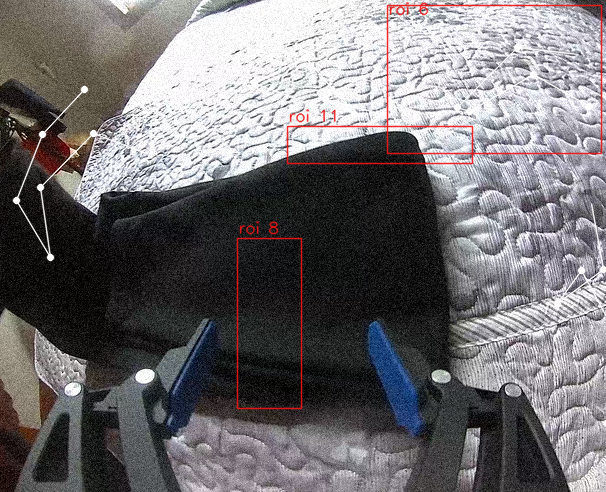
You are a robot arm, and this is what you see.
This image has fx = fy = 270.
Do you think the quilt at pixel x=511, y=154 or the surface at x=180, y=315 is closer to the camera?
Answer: quilt at pixel x=511, y=154
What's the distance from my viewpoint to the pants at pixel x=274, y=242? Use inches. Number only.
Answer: 6.3
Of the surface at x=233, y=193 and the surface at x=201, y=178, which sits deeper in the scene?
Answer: surface at x=201, y=178
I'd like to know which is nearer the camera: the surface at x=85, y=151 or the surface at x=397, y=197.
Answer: surface at x=397, y=197
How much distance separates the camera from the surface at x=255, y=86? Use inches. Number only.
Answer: 12.1
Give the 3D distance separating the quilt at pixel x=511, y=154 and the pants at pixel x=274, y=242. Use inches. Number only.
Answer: 6.8
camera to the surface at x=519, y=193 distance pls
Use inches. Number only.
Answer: 5.0
